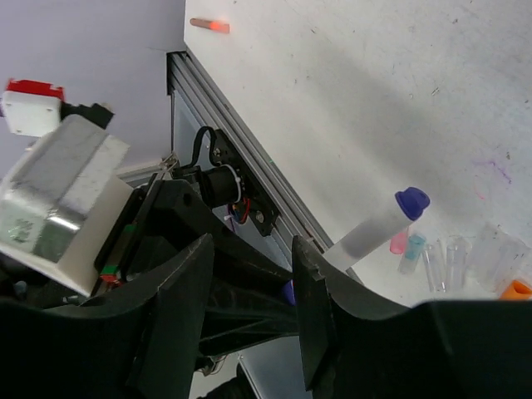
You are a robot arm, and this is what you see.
With respect to the fingers, the orange cap seen at (518, 291) is located on the right.
The orange cap seen at (518, 291) appears at a camera distance of 21.8 centimetres.
